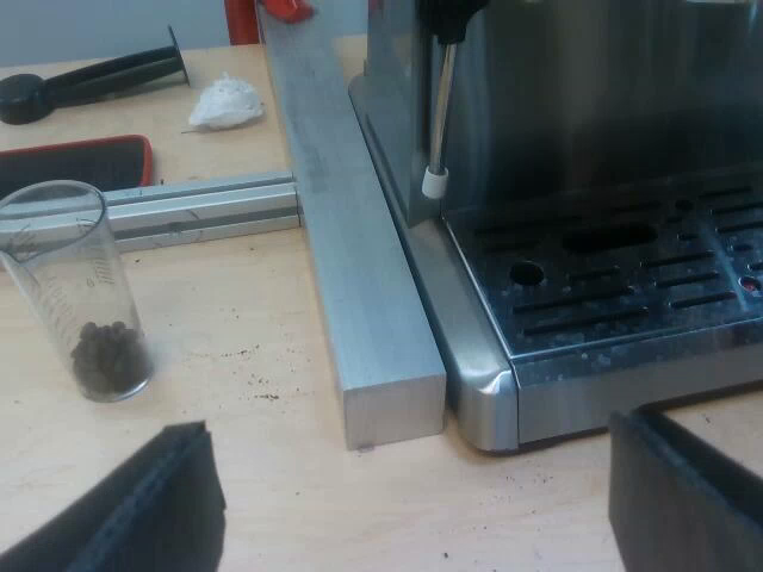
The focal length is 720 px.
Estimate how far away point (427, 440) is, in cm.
37.5
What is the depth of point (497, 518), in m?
0.345
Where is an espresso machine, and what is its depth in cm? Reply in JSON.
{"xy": [572, 180], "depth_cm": 42.3}
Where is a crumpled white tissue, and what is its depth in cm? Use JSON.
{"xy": [225, 104], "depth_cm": 55.8}
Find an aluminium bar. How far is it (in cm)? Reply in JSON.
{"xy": [352, 262], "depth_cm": 39.6}
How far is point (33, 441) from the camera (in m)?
0.375
